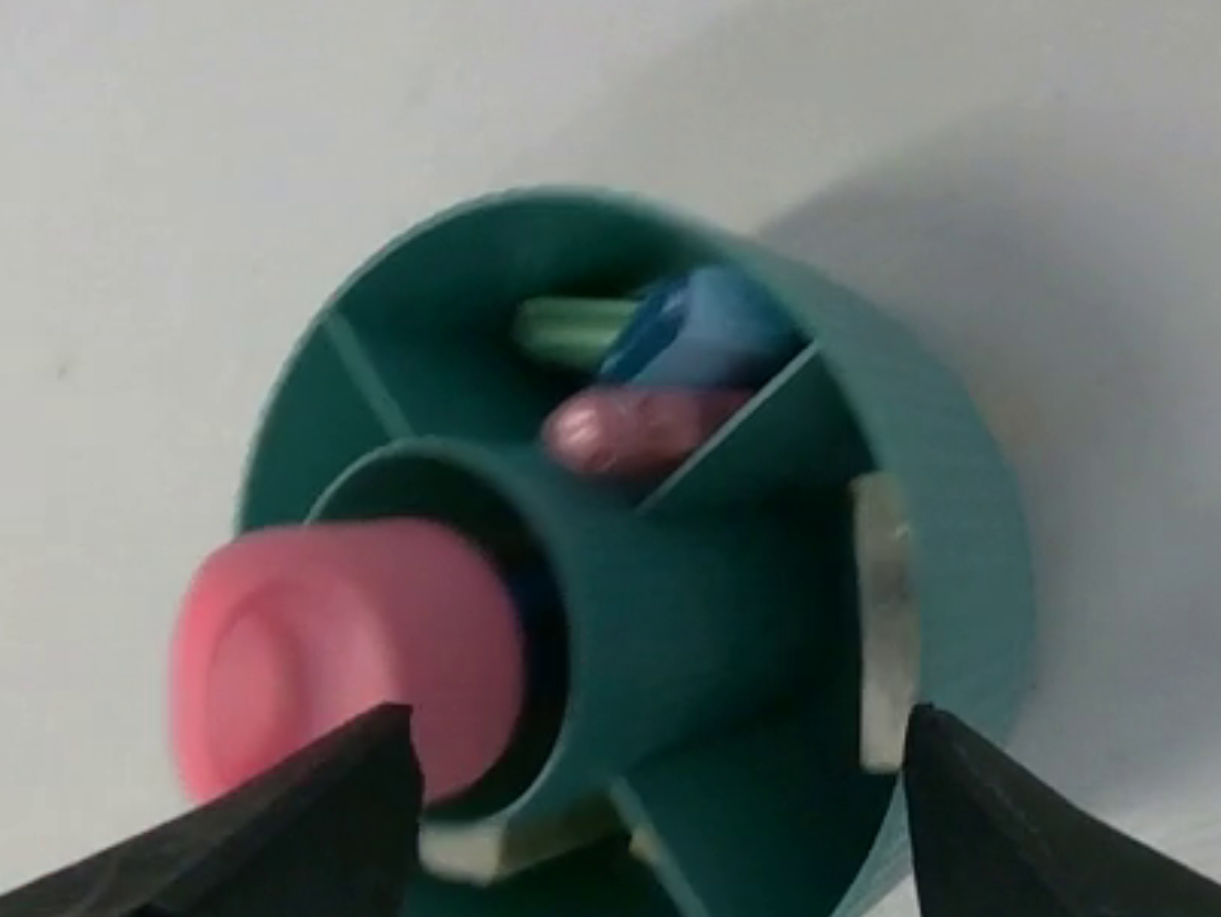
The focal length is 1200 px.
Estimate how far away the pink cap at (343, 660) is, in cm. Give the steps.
True span ~ 4.7 cm
Edges: (171, 660), (526, 660)
Apparent span = 526 - 171 = 355 px
Depth = focal length * true span / apparent span = 1200 * 4.7 / 355 = 15.9 cm
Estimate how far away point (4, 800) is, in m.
0.462
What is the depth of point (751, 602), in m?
0.220
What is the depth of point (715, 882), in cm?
20.1
